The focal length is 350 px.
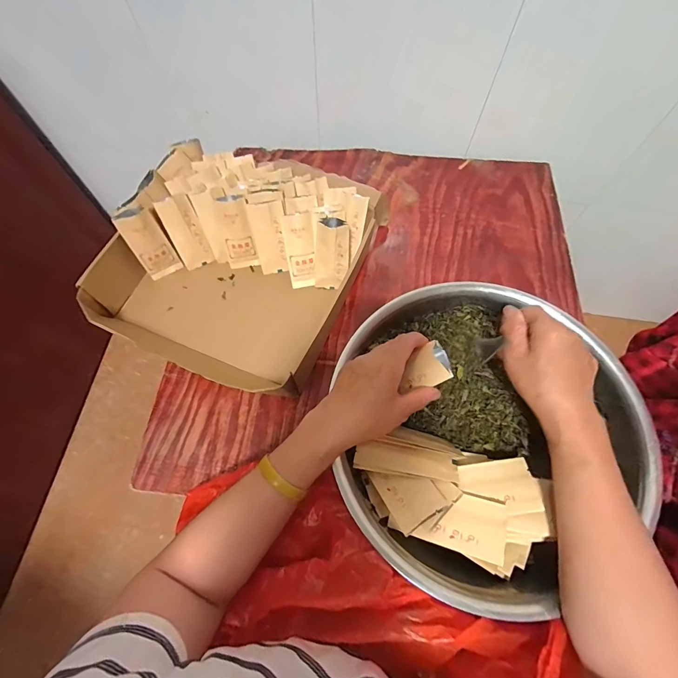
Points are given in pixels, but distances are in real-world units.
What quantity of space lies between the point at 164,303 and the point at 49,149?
570 millimetres

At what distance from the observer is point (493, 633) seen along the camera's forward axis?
0.301 m

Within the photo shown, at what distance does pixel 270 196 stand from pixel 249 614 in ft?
1.642

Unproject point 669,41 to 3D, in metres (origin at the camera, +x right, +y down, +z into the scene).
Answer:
(0.511, -0.459, 0.542)

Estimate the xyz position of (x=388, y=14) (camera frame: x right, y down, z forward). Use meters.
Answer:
(0.079, -0.517, 0.558)

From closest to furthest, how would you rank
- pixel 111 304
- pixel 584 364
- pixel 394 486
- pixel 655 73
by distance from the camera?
pixel 584 364
pixel 394 486
pixel 111 304
pixel 655 73

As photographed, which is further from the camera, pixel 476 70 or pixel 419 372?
pixel 476 70

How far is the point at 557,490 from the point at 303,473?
0.230 meters

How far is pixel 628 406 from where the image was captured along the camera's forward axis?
38.1 cm

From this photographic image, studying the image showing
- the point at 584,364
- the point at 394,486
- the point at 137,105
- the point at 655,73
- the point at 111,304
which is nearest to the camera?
the point at 584,364

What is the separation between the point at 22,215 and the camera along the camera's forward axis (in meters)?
0.746

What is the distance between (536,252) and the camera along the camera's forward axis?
22.63 inches

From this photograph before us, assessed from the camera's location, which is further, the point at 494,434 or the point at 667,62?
the point at 667,62

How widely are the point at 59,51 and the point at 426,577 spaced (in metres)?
1.171

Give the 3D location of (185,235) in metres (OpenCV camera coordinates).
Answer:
(-0.234, -0.159, 0.536)

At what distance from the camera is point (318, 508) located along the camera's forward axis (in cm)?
36.9

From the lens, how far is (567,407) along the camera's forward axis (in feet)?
1.025

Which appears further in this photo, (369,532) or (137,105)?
(137,105)

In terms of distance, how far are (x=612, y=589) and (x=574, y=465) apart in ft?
0.288

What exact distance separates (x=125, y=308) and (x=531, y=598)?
1.990 feet

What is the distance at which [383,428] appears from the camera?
336mm

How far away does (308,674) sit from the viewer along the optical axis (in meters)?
0.273

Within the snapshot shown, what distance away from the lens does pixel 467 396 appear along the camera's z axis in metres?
0.398
